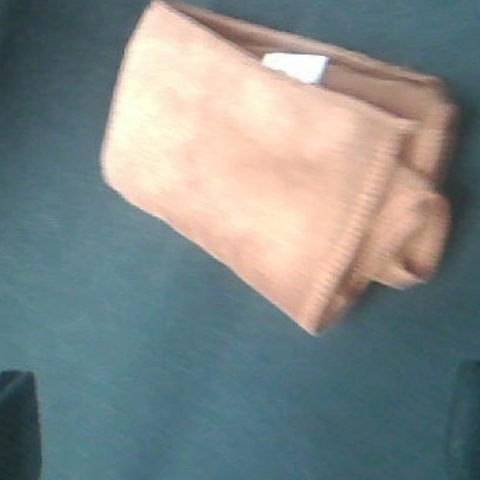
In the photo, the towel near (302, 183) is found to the right of the gripper.
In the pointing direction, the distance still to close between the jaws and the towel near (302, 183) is 205 millimetres.
